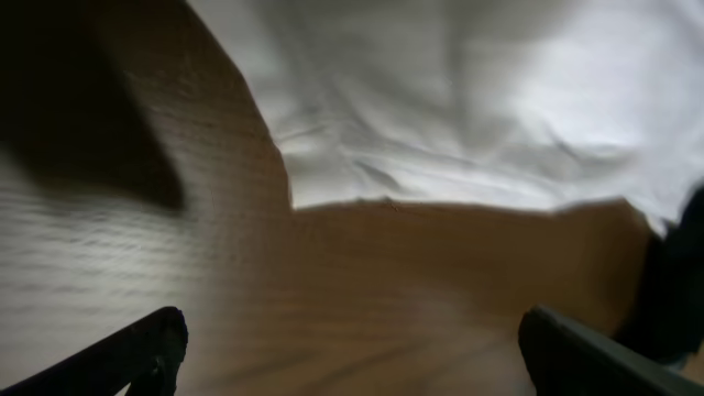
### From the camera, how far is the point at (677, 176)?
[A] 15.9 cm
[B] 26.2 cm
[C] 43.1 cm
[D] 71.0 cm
[B] 26.2 cm

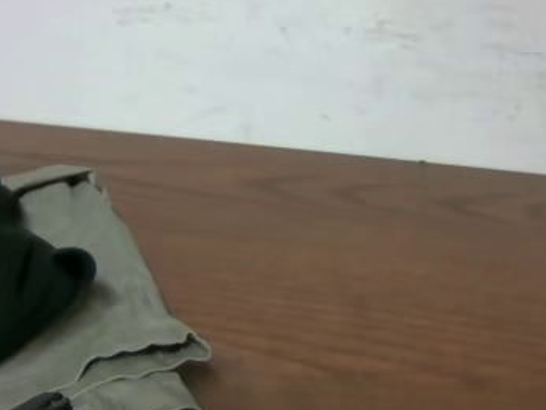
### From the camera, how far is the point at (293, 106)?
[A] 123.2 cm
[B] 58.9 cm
[B] 58.9 cm

